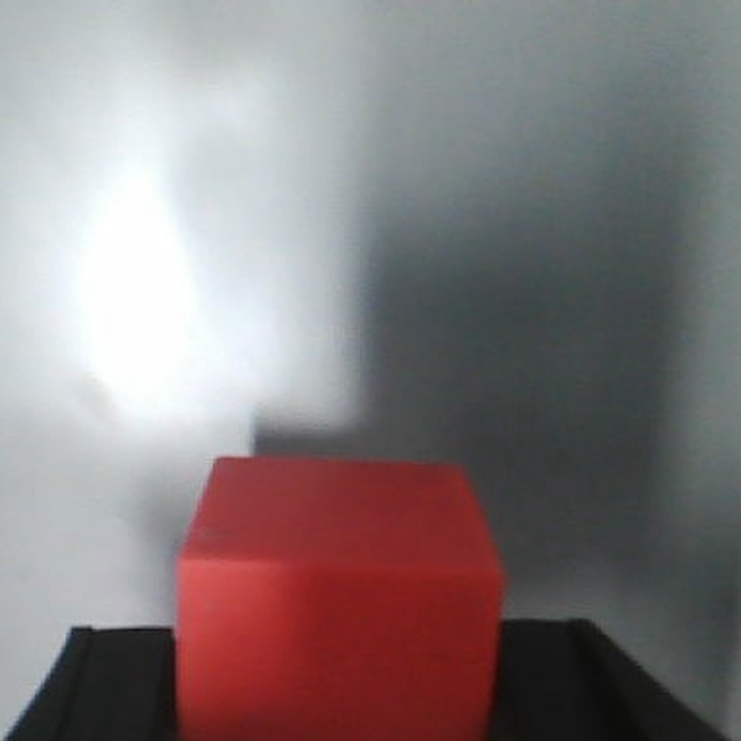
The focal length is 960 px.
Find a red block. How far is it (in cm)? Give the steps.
Location: (339, 581)
Edge pixels: (176, 641), (495, 651)
Size in the image = √((495 − 176)² + (651 − 641)²) = 319 px
Actual size ≈ 3.3 cm
Distance from the camera = focal length × actual size / size in the image = 960 × 3.3 / 319 = 9.9 cm
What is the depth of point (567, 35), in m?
0.14
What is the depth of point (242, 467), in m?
0.12
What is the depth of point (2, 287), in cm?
15.0
